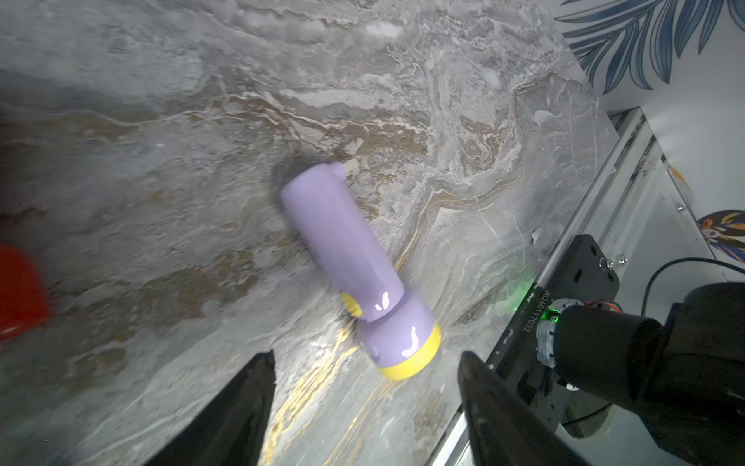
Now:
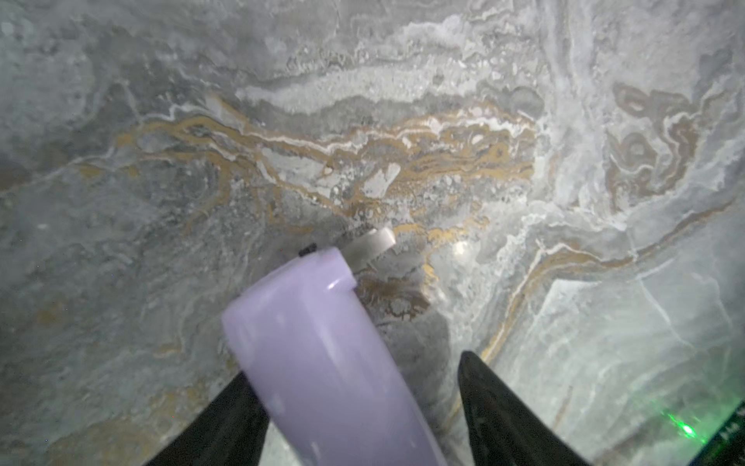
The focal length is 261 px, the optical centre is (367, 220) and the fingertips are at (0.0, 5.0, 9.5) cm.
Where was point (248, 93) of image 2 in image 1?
[286, 92]
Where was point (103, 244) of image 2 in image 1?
[197, 160]
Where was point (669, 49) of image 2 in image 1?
[482, 104]
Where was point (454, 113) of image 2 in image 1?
[388, 118]
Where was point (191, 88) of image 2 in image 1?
[256, 85]
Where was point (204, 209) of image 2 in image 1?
[258, 148]
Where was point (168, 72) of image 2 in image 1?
[244, 75]
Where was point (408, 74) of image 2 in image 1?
[366, 96]
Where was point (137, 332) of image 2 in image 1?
[211, 214]
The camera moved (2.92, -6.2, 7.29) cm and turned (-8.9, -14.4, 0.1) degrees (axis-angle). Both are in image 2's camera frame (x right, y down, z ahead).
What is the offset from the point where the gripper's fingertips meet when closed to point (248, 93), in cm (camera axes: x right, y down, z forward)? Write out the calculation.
In image 1: (286, 92)
Lens distortion: small
Without the rotation = (286, 92) rotated by (8.9, 14.4, -0.1) degrees = (350, 45)
Disparity in x = 350 − 248 = 102 px
Pixels from centre = 350 − 367 = -17 px
Depth = (focal length × move right − pixels from centre × move ahead) ÷ disparity = (261 × 2.92 − (-17) × 7.29) ÷ 102 = (762.12 − (-123.93)) ÷ 102 = 886.05 ÷ 102 = 8.7 cm
Right of the camera ≈ -4.0 cm
Down from the camera ≈ -4.0 cm
From the fingertips = (right, down, depth) − fingertips = (-4.0, -4.0, 8.7) − (0.0, 5.0, 9.5) = (-4.0, -9.0, -0.8) cm
Is that point where the fingertips would close? no
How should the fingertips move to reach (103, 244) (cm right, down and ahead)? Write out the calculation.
In image 1: (197, 160)
Lens distortion: small
Without the rotation = (197, 160) rotated by (8.9, 14.4, -0.1) degrees = (273, 126)
Disparity in x = 273 − 103 = 170 px
Pixels from centre = 273 − 367 = -94 px
Depth = (focal length × move right − pixels from centre × move ahead) ÷ disparity = (261 × 2.92 − (-94) × 7.29) ÷ 170 = (762.12 − (-685.26)) ÷ 170 = 1447.38 ÷ 170 = 8.5 cm
Right of the camera = (x − centre x) × depth ÷ focal length = (103 − 367) × 8.5 ÷ 261 = -8.6 cm
Down from the camera = (y − centre y) × depth ÷ focal length = (244 − 220) × 8.5 ÷ 261 = 0.8 cm
From the fingertips = (right, down, depth) − fingertips = (-8.6, 0.8, 8.5) − (0.0, 5.0, 9.5) = (-8.6, -4.2, -1.0) cm
Is that point where the fingertips would close? no
